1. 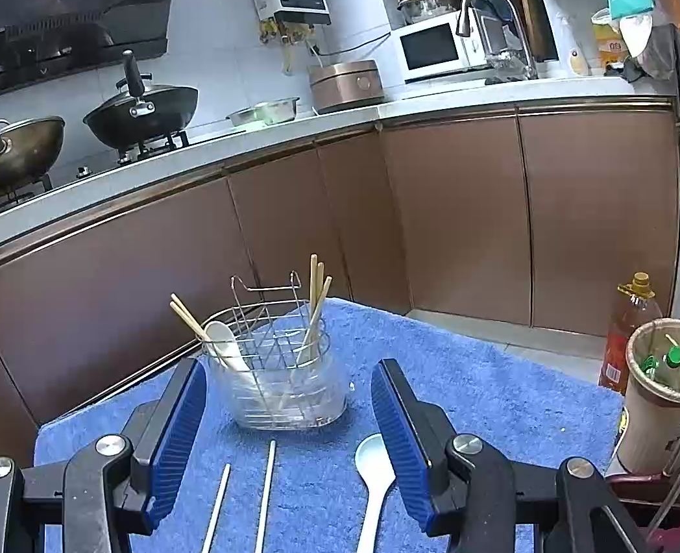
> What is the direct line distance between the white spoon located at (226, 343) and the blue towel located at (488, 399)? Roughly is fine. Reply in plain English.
The blue towel located at (488, 399) lies at a distance from the white spoon located at (226, 343) of about 310 millimetres.
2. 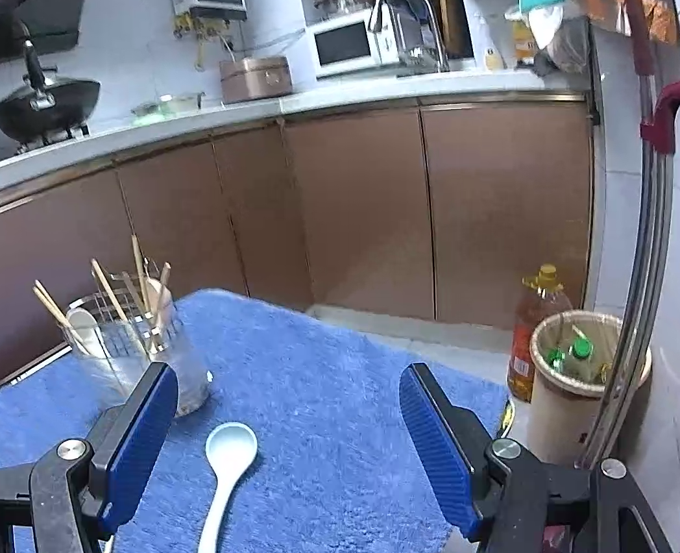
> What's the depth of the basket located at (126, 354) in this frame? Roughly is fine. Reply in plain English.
The basket located at (126, 354) has a depth from the camera of 361 millimetres.
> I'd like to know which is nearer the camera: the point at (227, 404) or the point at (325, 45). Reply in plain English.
Depth-wise, of the point at (227, 404) and the point at (325, 45), the nearer is the point at (227, 404).
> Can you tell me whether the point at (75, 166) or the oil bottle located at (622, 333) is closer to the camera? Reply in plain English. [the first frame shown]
Looking at the point at (75, 166) and the oil bottle located at (622, 333), the camera sits closer to the oil bottle located at (622, 333).
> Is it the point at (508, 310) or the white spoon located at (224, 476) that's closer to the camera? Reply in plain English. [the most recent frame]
Looking at the point at (508, 310) and the white spoon located at (224, 476), what sits nearer the lens is the white spoon located at (224, 476).
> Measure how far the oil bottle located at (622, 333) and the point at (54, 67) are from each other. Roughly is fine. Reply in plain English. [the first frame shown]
distance from the oil bottle located at (622, 333) to the point at (54, 67) is roughly 1727 millimetres
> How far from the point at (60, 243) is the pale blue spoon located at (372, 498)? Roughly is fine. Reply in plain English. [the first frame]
The direct distance between the pale blue spoon located at (372, 498) and the point at (60, 243) works out to 608 millimetres.
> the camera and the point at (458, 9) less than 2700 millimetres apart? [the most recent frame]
Yes.
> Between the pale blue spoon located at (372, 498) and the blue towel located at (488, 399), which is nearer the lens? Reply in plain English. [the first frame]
Between the pale blue spoon located at (372, 498) and the blue towel located at (488, 399), the nearer to the camera turns out to be the pale blue spoon.
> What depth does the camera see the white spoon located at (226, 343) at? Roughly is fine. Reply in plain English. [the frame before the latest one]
From where the picture was taken, the white spoon located at (226, 343) is about 439 millimetres away.
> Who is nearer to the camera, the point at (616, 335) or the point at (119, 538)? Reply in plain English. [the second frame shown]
Looking at the point at (616, 335) and the point at (119, 538), the camera sits closer to the point at (119, 538).
